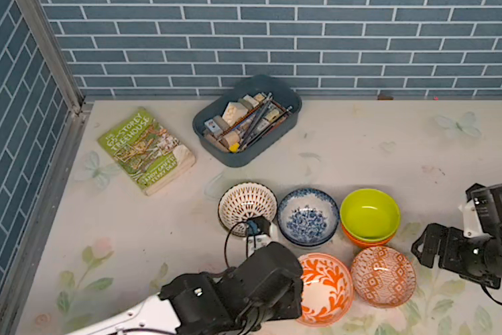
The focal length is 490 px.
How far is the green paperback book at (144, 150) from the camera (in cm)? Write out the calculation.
Endpoints: (123, 168), (166, 132)
Actual size ≈ 12.2 cm
Apparent size = √((166 - 123)² + (168 - 132)²) = 56 px
Depth = focal length · actual size / apparent size = 490 · 12.2 / 56 = 106.8 cm
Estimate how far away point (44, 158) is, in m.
1.13
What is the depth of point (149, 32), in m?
1.11
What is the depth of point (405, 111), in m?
1.22
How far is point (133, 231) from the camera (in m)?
1.01
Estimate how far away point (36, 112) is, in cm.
109.8
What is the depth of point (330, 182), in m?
1.07
